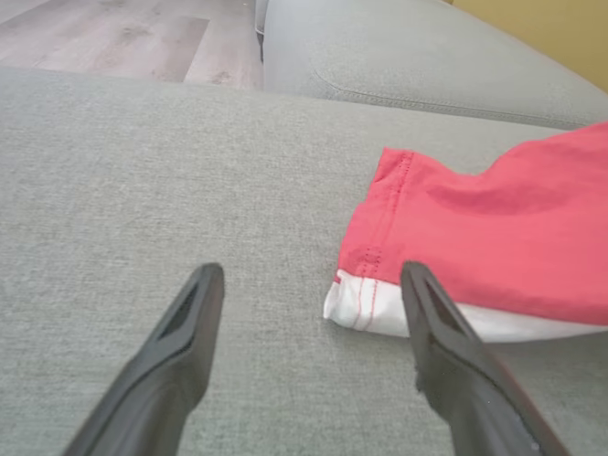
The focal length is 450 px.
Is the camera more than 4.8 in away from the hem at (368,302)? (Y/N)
Y
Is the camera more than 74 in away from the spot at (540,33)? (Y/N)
N
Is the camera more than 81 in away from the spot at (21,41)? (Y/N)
N
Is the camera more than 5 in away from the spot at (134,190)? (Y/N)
Y
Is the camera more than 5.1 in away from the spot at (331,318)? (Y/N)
Y
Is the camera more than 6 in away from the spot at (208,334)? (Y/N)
N
